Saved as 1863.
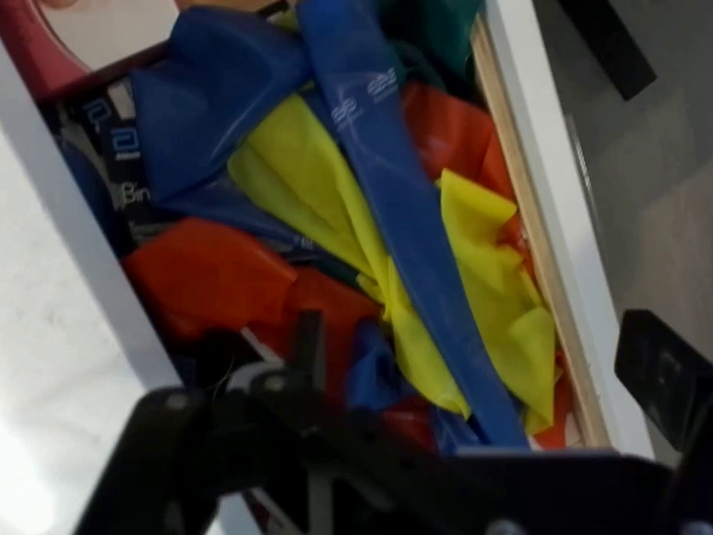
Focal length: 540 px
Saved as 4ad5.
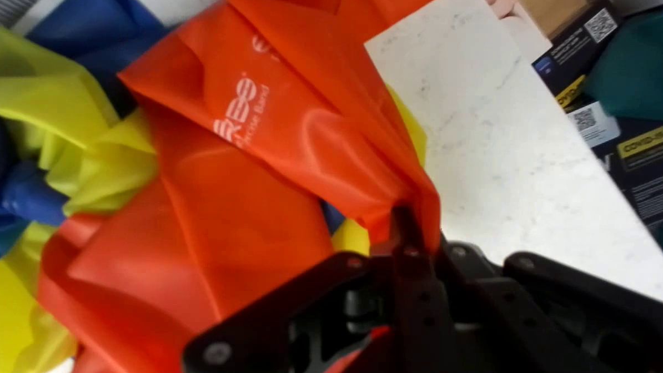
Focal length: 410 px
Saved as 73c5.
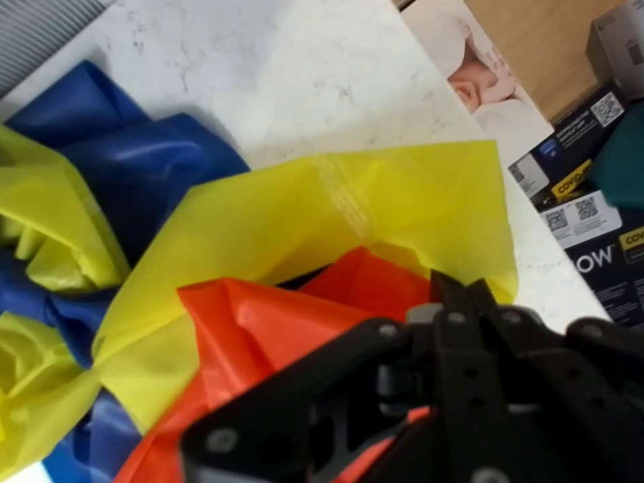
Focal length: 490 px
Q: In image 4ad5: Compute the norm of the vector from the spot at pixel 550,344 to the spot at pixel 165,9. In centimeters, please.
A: 20.3 cm.
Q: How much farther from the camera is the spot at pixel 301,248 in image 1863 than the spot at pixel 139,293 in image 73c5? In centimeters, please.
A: 20.5 cm.
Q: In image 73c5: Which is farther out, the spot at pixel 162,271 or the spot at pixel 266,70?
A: The spot at pixel 266,70.
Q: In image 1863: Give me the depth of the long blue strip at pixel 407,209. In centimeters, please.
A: 37.1 cm.
